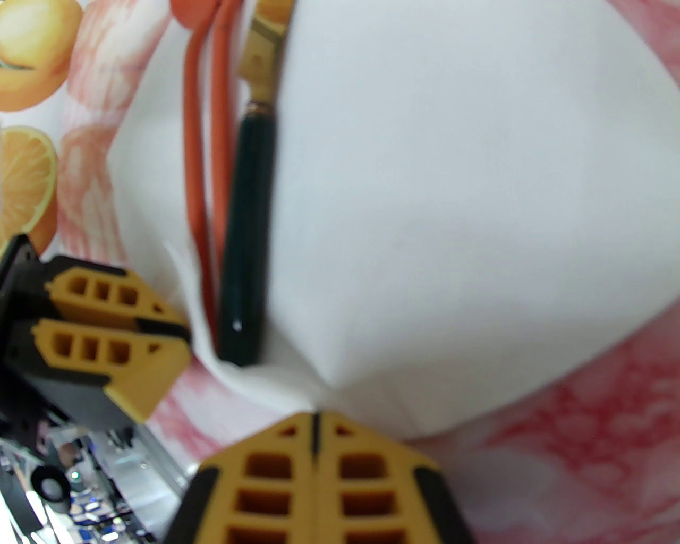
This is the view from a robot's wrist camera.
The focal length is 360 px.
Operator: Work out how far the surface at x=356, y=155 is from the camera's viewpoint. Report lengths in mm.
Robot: 78 mm
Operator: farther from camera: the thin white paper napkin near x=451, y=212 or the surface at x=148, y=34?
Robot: the surface at x=148, y=34
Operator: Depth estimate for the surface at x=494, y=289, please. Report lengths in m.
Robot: 0.062 m
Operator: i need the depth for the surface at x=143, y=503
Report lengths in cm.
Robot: 39.5 cm
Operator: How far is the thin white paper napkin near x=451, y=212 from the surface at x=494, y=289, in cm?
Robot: 1.7 cm
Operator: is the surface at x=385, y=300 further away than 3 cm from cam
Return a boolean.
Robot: true
